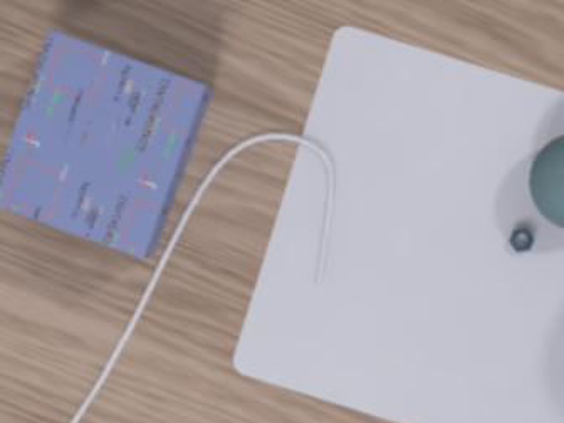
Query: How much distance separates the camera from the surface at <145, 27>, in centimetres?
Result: The surface at <145, 27> appears at a camera distance of 88.3 centimetres.
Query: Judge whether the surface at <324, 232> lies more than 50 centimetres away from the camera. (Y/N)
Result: Y
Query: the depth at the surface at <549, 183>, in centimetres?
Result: The distance from the camera to the surface at <549, 183> is 83.4 centimetres.
